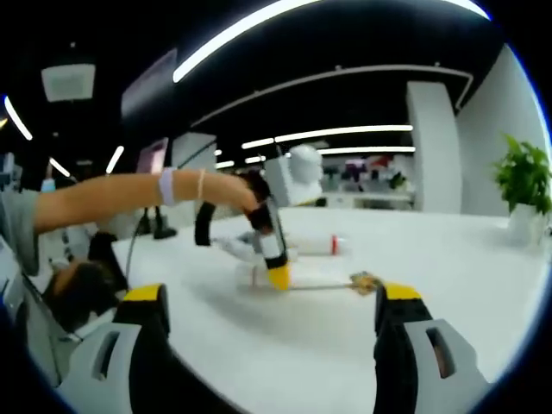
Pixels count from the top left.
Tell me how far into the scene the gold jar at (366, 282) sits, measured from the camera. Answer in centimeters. 25.7 cm
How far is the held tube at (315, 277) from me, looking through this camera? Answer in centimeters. 30.1 cm
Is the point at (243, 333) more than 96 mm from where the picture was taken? Yes
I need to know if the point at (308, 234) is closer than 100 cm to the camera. Yes
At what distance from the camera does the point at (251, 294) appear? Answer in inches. 10.1 in
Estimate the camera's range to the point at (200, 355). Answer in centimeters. 12.9 cm
